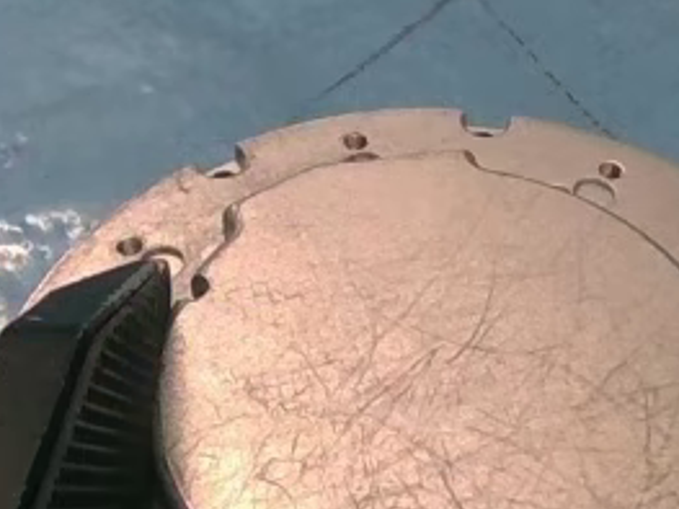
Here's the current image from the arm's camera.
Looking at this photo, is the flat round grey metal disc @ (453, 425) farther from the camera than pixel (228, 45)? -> No
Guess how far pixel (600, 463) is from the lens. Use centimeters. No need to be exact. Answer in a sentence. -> In camera coordinates, pixel (600, 463) has a depth of 9 centimeters.
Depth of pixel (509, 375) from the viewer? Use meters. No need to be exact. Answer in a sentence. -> The depth of pixel (509, 375) is 0.10 meters.
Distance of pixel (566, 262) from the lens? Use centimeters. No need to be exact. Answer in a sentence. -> The z-distance from the camera to pixel (566, 262) is 11 centimeters.
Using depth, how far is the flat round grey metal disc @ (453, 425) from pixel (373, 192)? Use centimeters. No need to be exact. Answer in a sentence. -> A string stretched from the flat round grey metal disc @ (453, 425) to pixel (373, 192) would measure 3 centimeters.
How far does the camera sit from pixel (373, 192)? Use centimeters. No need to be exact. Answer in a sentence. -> Relative to the camera, pixel (373, 192) sits at a depth of 11 centimeters.
